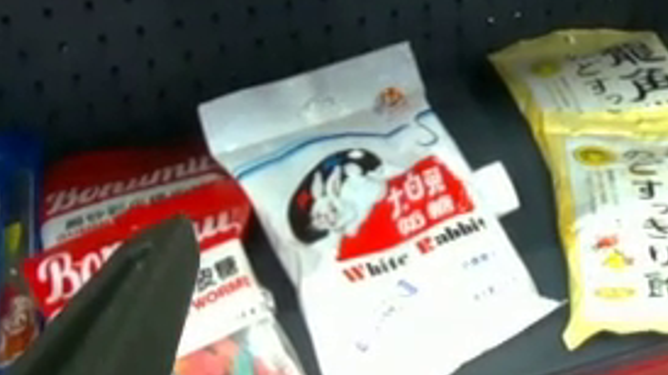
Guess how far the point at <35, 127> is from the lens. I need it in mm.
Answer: 570mm.
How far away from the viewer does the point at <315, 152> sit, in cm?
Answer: 47.6cm.
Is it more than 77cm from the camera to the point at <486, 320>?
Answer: No.
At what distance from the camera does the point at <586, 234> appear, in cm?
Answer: 43.9cm.
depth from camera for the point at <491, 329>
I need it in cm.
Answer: 41.2cm.
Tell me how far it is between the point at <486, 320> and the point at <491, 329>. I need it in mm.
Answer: 6mm.
